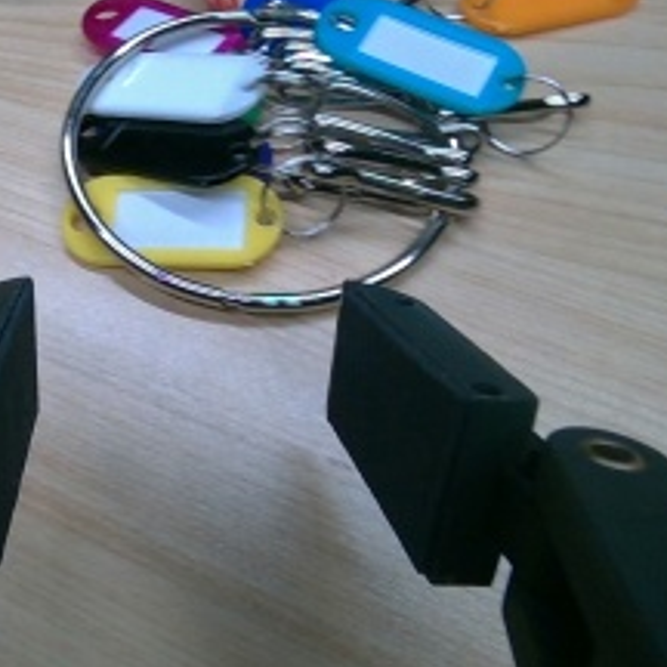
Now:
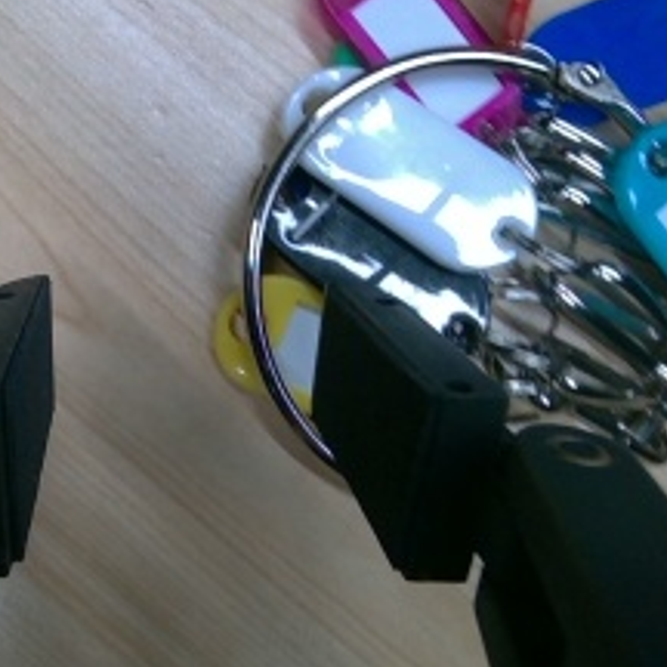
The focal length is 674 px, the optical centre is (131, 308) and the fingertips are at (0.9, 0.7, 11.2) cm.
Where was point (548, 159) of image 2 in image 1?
[271, 54]
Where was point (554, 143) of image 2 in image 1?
[272, 46]
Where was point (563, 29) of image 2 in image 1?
out of view
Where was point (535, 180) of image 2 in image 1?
[263, 61]
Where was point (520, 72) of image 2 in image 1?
[232, 25]
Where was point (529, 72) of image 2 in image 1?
[238, 22]
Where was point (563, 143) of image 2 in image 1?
[277, 43]
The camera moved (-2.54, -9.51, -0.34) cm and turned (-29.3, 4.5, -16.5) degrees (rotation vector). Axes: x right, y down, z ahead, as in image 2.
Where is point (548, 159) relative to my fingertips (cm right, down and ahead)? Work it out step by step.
In image 1: (271, 54)
Lens distortion: small
With the camera's turn undone = (271, 54) rotated by (29.3, -4.5, 16.5) degrees = (416, -396)
Shift in y = -396 - 159 = -555 px
Pixels from centre = -396 - 308 = -704 px
Depth = (focal length × move down - pixels from centre × move ahead) / shift = (674 × (-9.51) - (-704) × (-0.34)) / (-555) = (-6409.74 - 239.36) / (-555) = -6649.1 / (-555) = 12.0 cm
Right of the camera = (x - centre x) × depth / focal length = (548 - 131) × 12.0 / 674 = 7.4 cm
Down from the camera = (y - centre y) × depth / focal length = (159 - 308) × 12.0 / 674 = -2.7 cm
From the fingertips = (right, down, depth) - fingertips = (7.4, -2.7, 12.0) - (0.9, 0.7, 11.2) = (6.5, -3.4, 0.8) cm
Would the fingertips close on that exact spot? no
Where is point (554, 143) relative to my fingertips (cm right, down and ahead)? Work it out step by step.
In image 1: (272, 46)
Lens distortion: small
With the camera's turn undone = (272, 46) rotated by (29.3, -4.5, 16.5) degrees = (423, -410)
Shift in y = -410 - 143 = -553 px
Pixels from centre = -410 - 308 = -718 px
Depth = (focal length × move down - pixels from centre × move ahead) / shift = (674 × (-9.51) - (-718) × (-0.34)) / (-553) = (-6409.74 - 244.12) / (-553) = -6653.86 / (-553) = 12.0 cm
Right of the camera = (x - centre x) × depth / focal length = (554 - 131) × 12.0 / 674 = 7.5 cm
Down from the camera = (y - centre y) × depth / focal length = (143 - 308) × 12.0 / 674 = -2.9 cm
From the fingertips = (right, down, depth) - fingertips = (7.5, -2.9, 12.0) - (0.9, 0.7, 11.2) = (6.6, -3.6, 0.8) cm
Would the fingertips close on that exact spot? no
